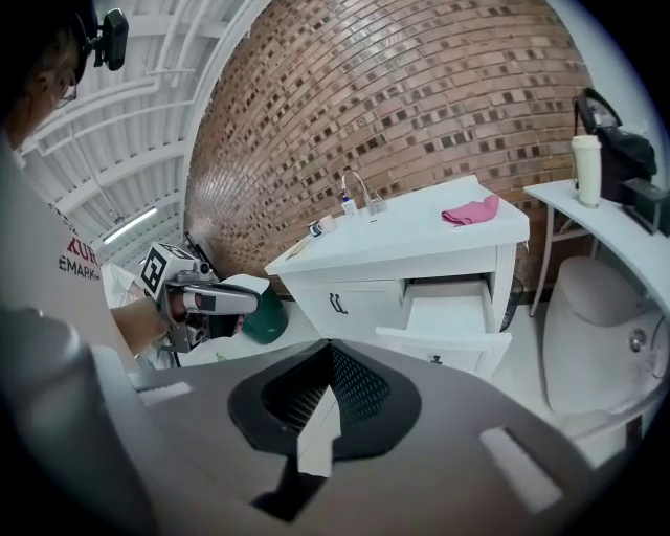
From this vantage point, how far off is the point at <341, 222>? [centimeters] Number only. 102.6
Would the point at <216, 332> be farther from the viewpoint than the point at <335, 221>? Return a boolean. False
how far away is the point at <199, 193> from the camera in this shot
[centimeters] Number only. 207.9
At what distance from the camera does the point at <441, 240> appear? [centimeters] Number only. 33.9
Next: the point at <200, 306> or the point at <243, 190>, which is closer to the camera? point at <200, 306>
